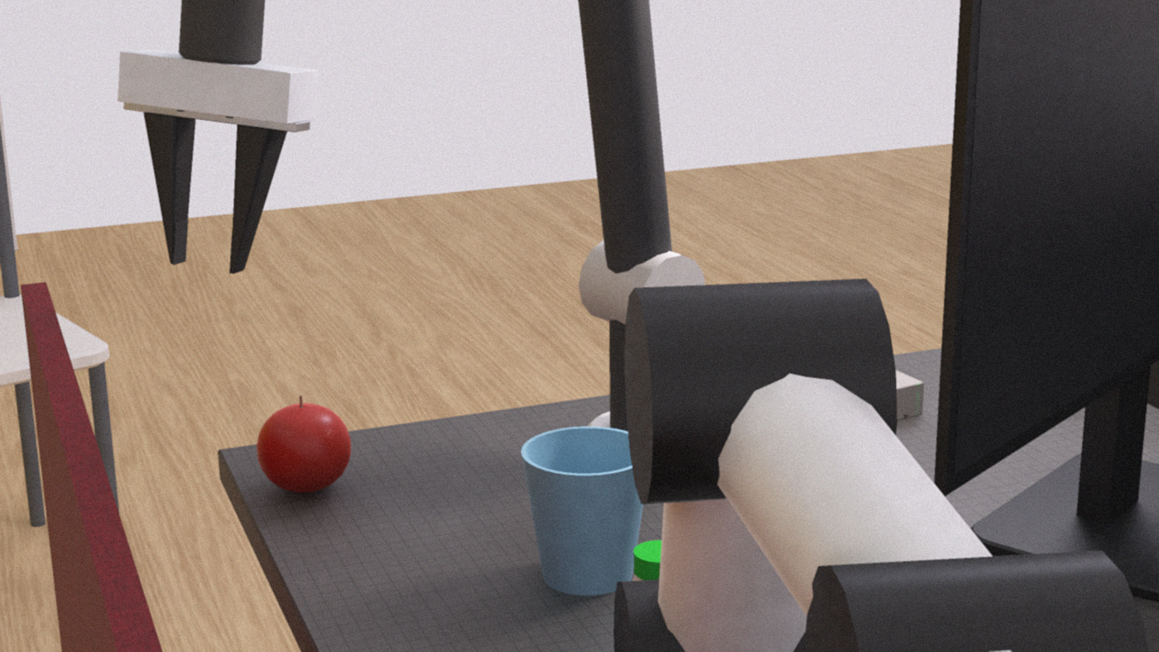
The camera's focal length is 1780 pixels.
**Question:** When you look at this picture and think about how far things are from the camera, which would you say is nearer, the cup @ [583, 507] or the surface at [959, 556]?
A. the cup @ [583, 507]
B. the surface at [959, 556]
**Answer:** B

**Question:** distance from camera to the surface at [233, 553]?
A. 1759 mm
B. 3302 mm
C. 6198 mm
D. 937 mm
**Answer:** B

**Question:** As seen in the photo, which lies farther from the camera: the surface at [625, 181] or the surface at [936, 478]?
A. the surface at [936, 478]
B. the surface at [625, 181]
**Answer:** B

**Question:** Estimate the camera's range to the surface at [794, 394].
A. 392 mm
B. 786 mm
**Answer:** B

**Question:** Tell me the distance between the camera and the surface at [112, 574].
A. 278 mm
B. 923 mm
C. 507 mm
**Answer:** B

